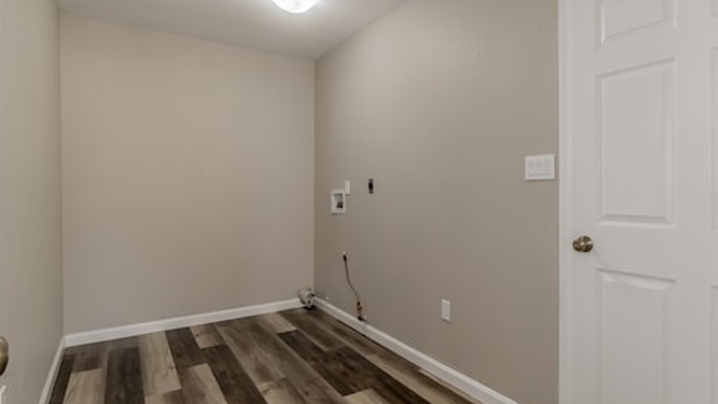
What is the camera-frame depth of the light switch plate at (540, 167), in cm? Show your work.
Edges: (524, 167), (555, 167)
Real size parallel to the image plane ≈ 15.3 cm
Size in the image = 555 − 524 = 31 px
Focal length ≈ 410 px
Distance from the camera = focal length × real size / size in the image = 410 × 15.3 / 31 = 202.4 cm
